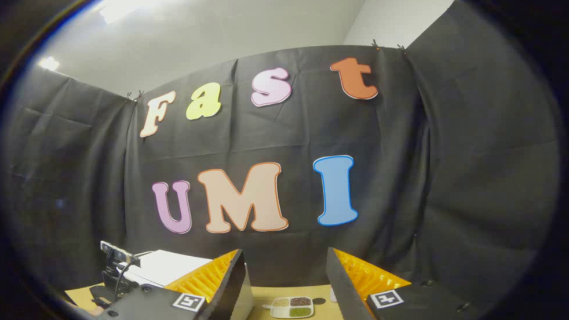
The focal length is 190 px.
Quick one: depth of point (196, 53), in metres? 1.578
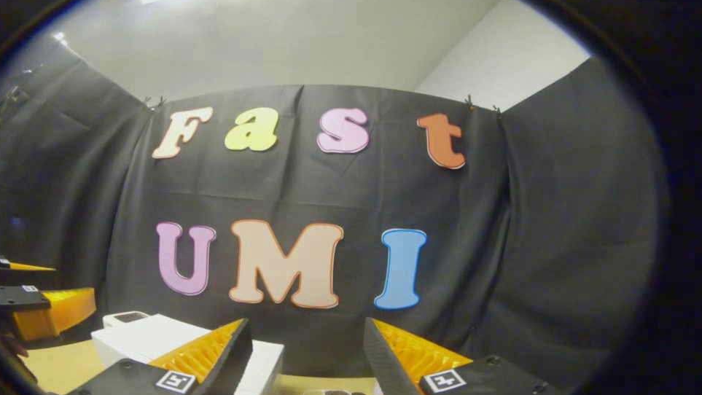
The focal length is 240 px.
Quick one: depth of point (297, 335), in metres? 0.635
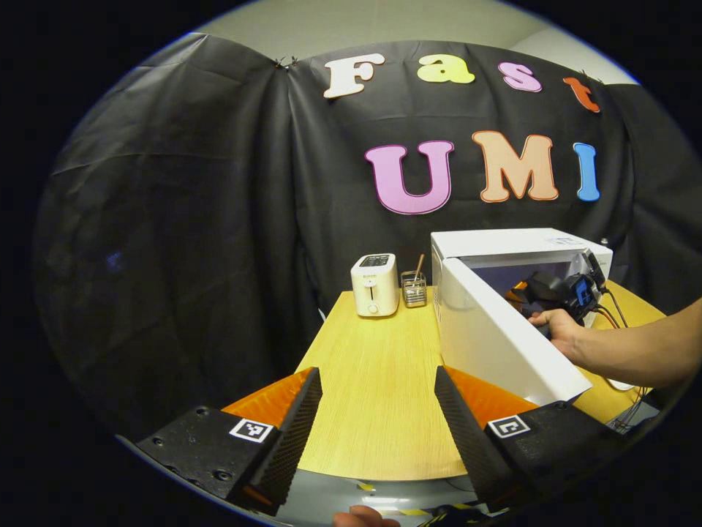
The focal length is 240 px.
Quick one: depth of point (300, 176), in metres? 0.821
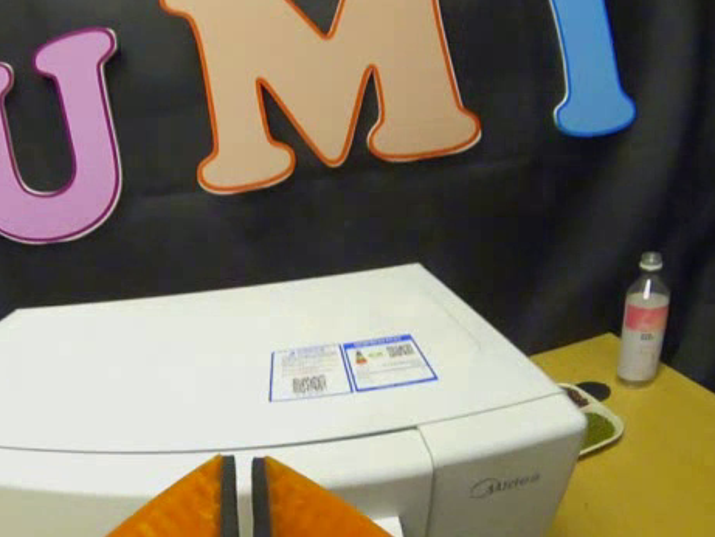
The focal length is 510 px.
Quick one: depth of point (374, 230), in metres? 0.602
